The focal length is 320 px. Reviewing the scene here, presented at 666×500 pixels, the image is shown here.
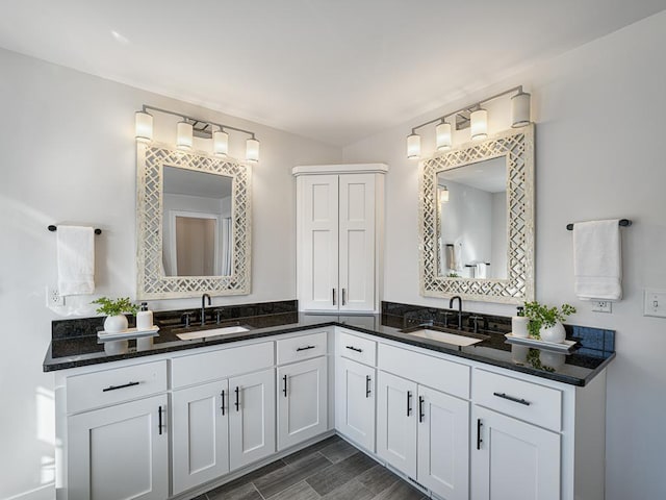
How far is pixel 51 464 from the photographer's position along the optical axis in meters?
1.80

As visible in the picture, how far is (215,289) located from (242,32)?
169 centimetres

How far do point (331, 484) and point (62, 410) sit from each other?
1.48 m

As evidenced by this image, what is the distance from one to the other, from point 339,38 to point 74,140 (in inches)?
66.3

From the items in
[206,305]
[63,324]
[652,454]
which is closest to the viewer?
[652,454]

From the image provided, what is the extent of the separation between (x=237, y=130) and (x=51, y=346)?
1865 mm

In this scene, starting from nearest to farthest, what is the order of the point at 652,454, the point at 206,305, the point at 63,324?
the point at 652,454
the point at 63,324
the point at 206,305

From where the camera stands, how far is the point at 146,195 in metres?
2.14

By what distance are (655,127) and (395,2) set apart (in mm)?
1351

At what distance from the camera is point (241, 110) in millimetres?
2486

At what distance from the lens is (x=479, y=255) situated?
85.4 inches

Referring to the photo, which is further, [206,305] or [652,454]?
[206,305]

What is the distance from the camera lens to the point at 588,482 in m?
1.39

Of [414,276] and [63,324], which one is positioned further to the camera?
[414,276]

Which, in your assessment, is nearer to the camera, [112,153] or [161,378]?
[161,378]

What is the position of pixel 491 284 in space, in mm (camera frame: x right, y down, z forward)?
(1042, 229, 2078)

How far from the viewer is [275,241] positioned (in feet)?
9.17

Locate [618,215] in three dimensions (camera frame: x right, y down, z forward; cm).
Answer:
(144, -18, 159)

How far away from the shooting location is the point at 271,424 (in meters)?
2.07

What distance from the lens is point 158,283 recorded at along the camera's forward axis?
219 centimetres

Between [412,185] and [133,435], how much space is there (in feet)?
8.00

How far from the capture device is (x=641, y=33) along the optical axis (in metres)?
1.54

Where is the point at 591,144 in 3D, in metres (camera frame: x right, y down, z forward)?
(1.38, -0.56, 1.68)
